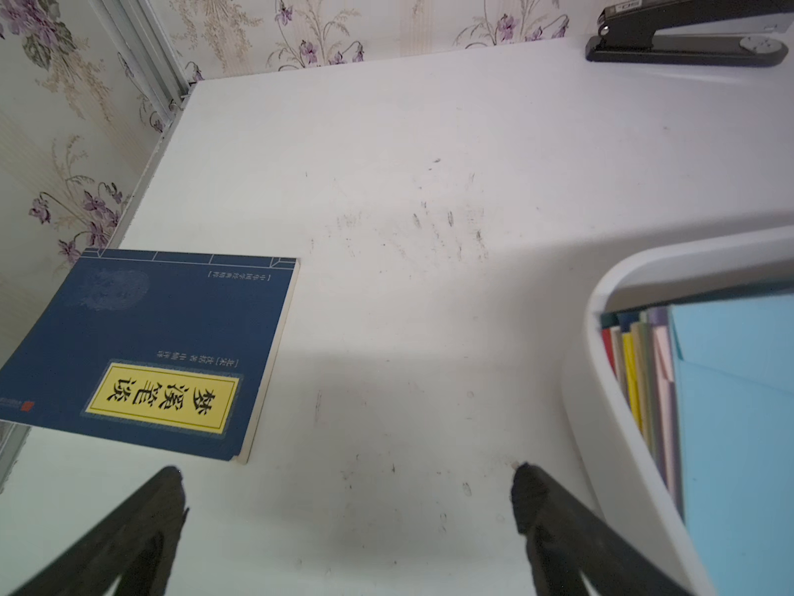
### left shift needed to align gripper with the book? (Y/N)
Y

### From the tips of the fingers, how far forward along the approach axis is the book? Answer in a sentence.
The book lies ahead of the gripper tips, along the gripper axis, by 4.7 inches.

